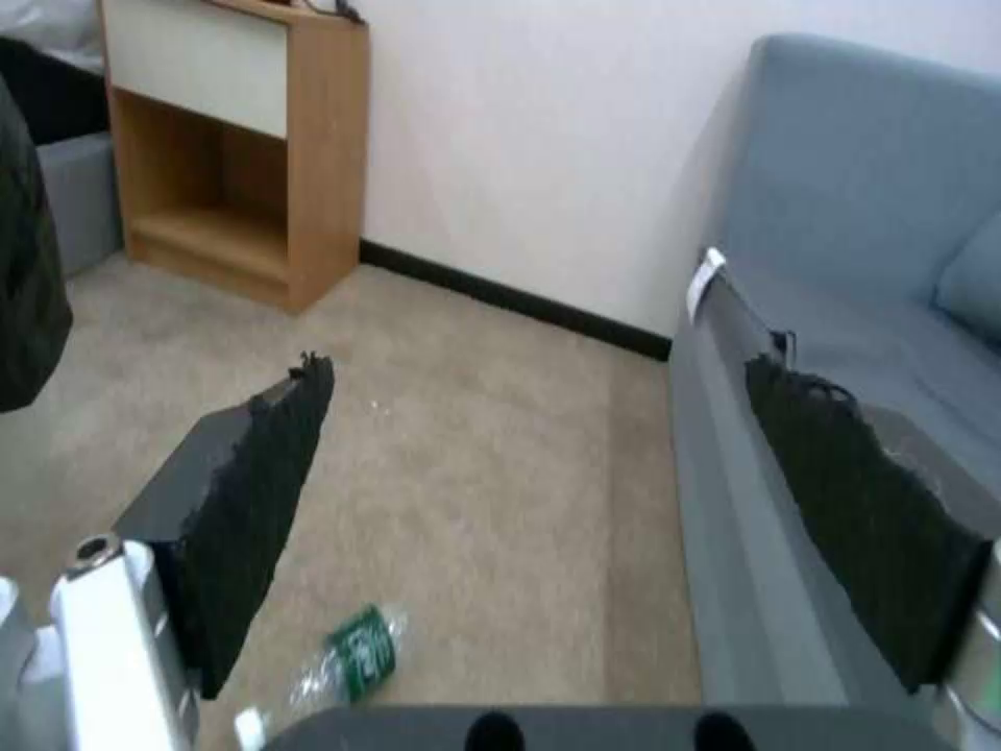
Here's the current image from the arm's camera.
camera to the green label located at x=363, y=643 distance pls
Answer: It's 51.0 centimetres away.
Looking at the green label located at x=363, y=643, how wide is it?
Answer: Something like 5.2 centimetres.
